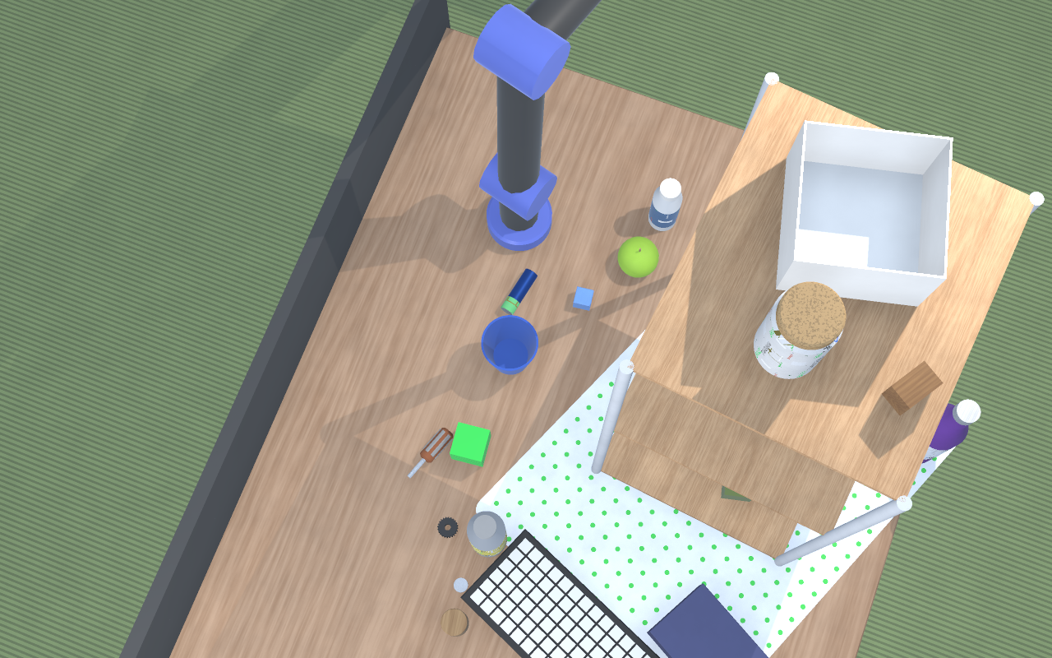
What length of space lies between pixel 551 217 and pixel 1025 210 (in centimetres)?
78.0

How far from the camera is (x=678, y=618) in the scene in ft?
5.657

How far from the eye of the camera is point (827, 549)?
5.890 ft

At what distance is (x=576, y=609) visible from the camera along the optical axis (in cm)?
176.0

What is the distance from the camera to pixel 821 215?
1.257 meters

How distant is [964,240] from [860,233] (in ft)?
0.335

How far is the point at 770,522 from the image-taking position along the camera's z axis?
1.799 meters

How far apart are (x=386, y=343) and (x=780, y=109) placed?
784mm

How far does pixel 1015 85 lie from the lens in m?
2.659

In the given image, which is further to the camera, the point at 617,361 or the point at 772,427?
the point at 617,361

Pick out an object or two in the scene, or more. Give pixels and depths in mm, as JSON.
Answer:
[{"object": "cylinder", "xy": [454, 623], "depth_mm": 1729}, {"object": "battery", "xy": [519, 291], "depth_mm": 1875}]

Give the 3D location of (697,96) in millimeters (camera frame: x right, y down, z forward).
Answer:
(355, -481, 2656)

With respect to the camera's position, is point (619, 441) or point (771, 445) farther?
point (619, 441)

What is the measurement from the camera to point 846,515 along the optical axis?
71.17 inches

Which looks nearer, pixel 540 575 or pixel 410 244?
pixel 540 575

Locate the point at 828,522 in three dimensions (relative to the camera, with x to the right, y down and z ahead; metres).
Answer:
(0.352, 0.225, 1.490)

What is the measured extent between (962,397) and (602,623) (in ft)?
3.535

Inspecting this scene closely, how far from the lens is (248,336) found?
8.297ft
